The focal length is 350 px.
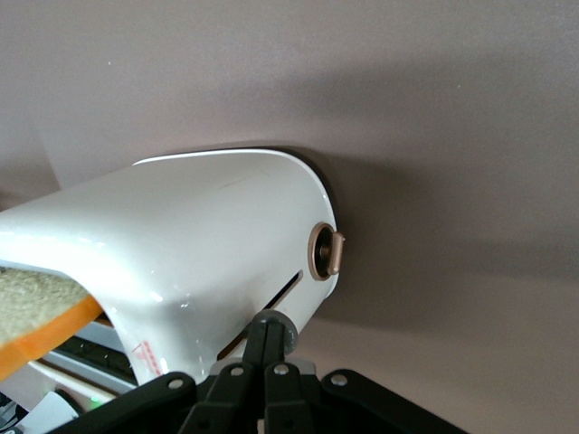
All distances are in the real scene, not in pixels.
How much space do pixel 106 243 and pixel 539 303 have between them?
25.8 cm

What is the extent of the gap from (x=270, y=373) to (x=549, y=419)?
26.1 centimetres

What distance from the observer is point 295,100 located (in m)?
0.251

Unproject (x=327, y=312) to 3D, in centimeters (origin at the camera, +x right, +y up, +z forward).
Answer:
(3.1, -8.5, 31.4)

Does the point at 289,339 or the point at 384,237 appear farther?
the point at 384,237

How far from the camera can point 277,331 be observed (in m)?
0.144

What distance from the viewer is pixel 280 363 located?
0.112 m

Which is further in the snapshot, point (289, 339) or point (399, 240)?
point (399, 240)

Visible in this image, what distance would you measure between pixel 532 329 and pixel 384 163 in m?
0.151

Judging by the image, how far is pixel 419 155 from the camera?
0.225 meters

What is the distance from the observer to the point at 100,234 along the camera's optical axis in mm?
161

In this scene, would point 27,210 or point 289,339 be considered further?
point 27,210

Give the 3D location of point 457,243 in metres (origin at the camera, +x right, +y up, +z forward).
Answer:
(0.111, -0.018, 0.235)

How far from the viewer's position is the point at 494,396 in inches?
10.51

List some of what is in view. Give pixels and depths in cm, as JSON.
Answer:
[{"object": "toaster button", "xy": [336, 253], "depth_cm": 23.2}]

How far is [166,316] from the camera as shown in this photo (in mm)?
146

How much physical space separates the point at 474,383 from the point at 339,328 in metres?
0.114

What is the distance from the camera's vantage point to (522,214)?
210mm
